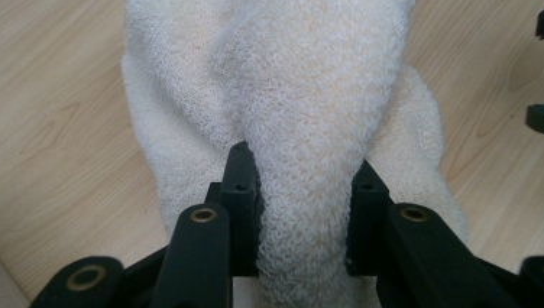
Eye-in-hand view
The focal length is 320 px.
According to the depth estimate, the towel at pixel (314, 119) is 8.6 centimeters from the camera.
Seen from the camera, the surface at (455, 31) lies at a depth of 30.4 centimeters.
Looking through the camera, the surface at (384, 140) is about 11.3 centimeters away.
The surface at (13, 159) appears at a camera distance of 24.6 centimeters.
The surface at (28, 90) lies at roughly 26.5 centimeters from the camera.
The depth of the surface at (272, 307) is 8.4 centimeters.
